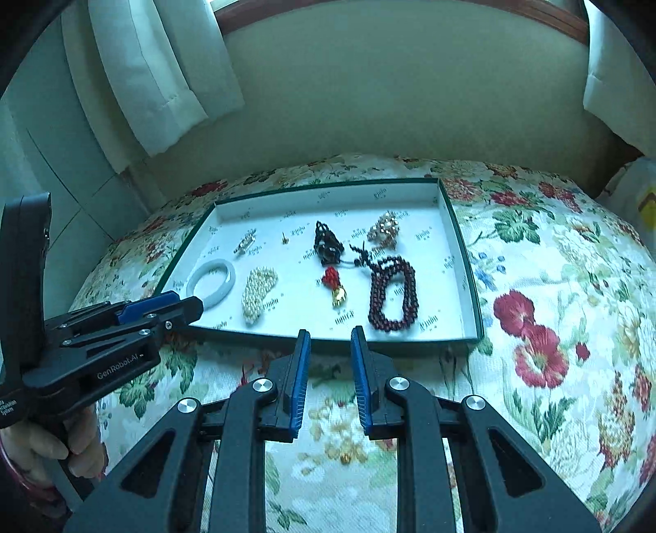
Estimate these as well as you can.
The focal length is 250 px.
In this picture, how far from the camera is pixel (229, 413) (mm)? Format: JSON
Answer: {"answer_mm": 62}
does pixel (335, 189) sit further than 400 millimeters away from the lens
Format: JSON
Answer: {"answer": false}
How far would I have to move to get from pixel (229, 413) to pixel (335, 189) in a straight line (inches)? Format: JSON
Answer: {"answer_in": 12}
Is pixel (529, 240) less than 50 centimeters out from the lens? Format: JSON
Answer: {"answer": true}
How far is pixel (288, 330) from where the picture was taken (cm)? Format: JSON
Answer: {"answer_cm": 22}
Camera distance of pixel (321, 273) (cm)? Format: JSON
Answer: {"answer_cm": 26}
